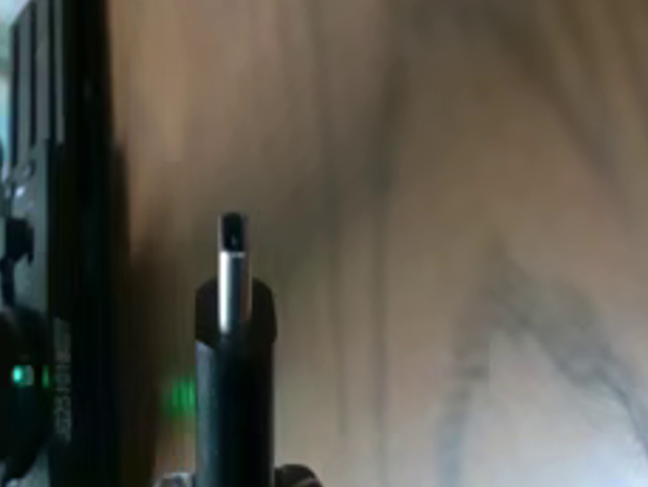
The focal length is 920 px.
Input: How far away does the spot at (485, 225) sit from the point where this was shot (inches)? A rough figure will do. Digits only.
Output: 8
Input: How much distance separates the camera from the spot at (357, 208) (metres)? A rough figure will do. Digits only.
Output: 0.24
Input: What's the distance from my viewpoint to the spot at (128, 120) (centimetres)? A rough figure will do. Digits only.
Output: 36
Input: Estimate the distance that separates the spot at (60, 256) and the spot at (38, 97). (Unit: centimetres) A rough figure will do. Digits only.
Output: 9
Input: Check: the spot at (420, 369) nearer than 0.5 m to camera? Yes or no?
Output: Yes.
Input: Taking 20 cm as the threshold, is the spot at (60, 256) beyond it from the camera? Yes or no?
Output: Yes.
